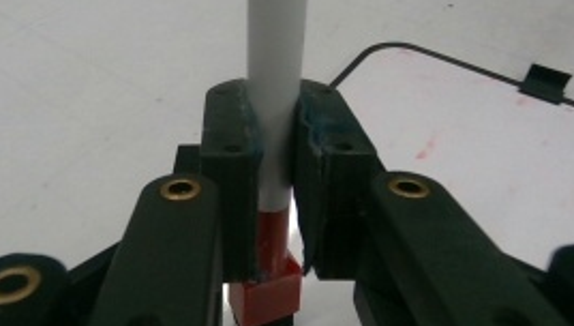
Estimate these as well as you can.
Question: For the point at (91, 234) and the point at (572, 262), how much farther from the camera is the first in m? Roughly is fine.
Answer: 0.09

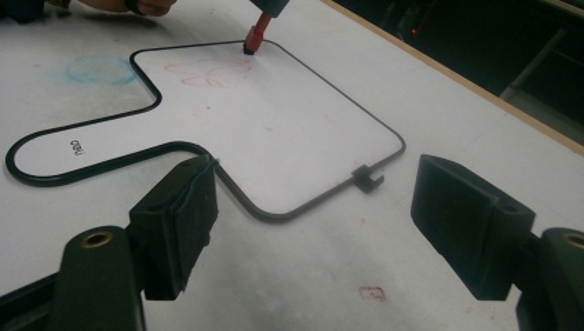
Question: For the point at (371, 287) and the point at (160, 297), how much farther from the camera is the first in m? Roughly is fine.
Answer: 0.09

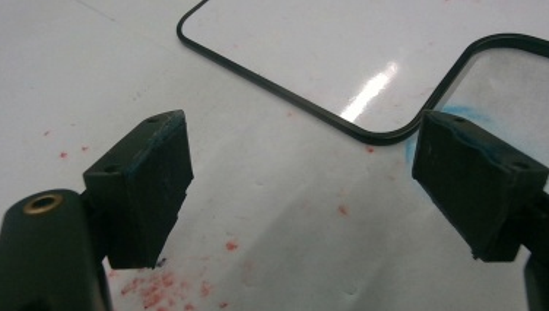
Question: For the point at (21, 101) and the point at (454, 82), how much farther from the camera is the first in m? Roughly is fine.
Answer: 0.06

